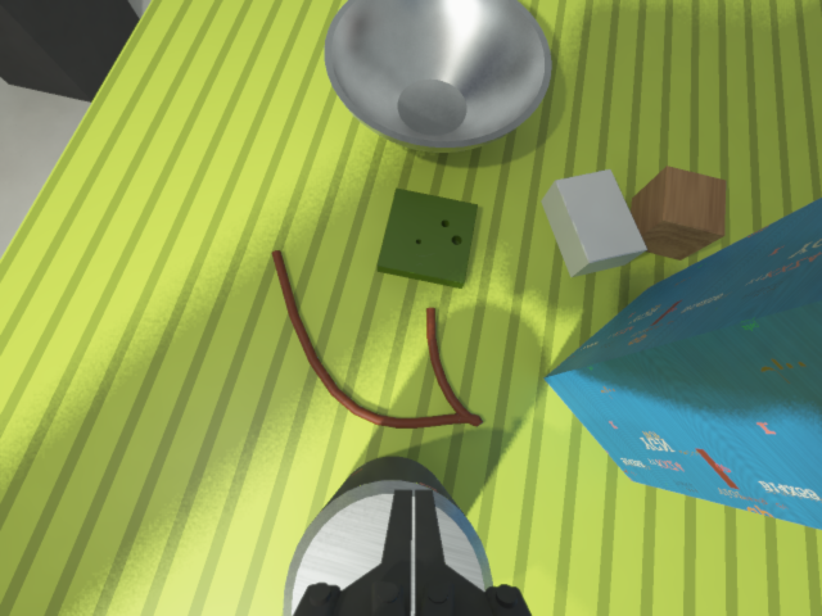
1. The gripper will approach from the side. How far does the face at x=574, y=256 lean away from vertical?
0 deg
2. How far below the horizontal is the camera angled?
73 deg
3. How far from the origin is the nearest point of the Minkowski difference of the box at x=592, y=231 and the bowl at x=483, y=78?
4.7 cm
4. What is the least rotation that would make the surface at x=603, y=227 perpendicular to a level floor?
90 deg
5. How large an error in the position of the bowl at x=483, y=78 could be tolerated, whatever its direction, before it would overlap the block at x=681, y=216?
9.9 cm
